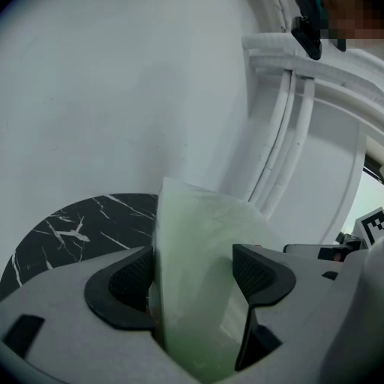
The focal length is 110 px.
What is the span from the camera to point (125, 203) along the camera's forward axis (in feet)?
1.212

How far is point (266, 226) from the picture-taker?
158 mm

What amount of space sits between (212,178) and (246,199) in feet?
1.006

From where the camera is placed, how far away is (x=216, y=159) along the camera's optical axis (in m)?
0.812

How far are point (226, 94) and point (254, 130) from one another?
1.506ft

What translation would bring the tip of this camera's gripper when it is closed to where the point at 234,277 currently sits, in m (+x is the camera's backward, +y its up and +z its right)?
(0.031, -0.019, 0.030)

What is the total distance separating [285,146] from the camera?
0.628 m

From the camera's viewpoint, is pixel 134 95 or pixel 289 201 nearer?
pixel 134 95

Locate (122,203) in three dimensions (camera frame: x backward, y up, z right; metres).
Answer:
(-0.364, -0.039, -0.246)

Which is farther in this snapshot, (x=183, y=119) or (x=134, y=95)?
(x=183, y=119)

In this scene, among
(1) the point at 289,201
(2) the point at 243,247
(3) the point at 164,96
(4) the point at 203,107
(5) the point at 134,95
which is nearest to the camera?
(2) the point at 243,247

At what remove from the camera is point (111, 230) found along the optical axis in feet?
0.778

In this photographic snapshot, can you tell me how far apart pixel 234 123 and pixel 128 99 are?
2.509 feet

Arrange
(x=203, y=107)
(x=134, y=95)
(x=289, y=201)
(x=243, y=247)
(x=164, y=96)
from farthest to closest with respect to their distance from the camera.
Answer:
(x=289, y=201)
(x=203, y=107)
(x=164, y=96)
(x=134, y=95)
(x=243, y=247)

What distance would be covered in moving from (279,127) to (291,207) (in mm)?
608

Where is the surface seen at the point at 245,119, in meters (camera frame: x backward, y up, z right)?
(-0.873, 0.657, 0.489)

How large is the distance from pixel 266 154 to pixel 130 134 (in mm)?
783

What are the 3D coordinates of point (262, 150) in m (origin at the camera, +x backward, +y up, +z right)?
(-0.678, 0.283, 0.478)

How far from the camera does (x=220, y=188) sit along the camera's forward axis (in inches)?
42.07

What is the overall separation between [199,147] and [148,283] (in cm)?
65.2

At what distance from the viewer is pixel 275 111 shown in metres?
0.599

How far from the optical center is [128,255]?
0.061 metres

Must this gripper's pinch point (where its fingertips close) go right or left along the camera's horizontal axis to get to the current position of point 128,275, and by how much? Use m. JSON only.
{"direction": "left", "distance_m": 0.041}

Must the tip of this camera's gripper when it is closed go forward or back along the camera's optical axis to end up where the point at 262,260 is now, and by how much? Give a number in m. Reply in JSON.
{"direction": "back", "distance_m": 0.056}

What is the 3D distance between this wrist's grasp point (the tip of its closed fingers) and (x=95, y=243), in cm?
23.0

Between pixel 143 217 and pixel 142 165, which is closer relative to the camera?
pixel 143 217

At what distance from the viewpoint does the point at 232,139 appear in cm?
84.4
